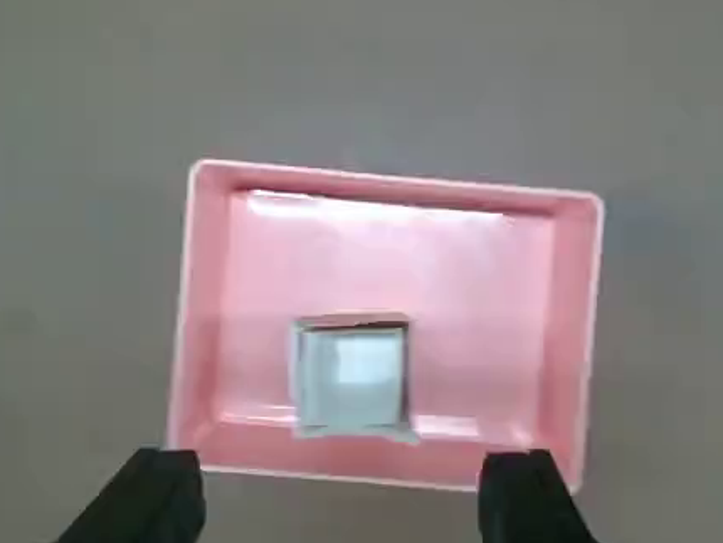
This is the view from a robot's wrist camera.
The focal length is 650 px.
Prompt: Depth estimate for point <256, 409>, please. (Unit: centimetres) Roughly is fine. Number only.
Response: 61

Prompt: Depth estimate for the pink tray seen at <216, 340>, please. (Unit: centimetres) Roughly is fine. Number only.
Response: 60

Prompt: Depth estimate for point <619, 192>, please. (Unit: centimetres) Roughly is fine. Number only.
Response: 59

Prompt: Depth estimate for point <207, 56>, please. (Unit: centimetres) Roughly is fine. Number only.
Response: 60

Prompt: Depth estimate for point <399, 533>, please. (Unit: centimetres) Roughly is fine. Number only.
Response: 61

Prompt: Depth estimate for point <572, 411>, please. (Unit: centimetres) Roughly is fine. Number only.
Response: 51

Prompt: Estimate the distance between the camera and point <172, 12>. (Unit: centimetres) Roughly is fine. Number only.
Response: 60

Prompt: What is the depth value of point <61, 468> (centimetres)? Roughly is fine. Number only.
Response: 62

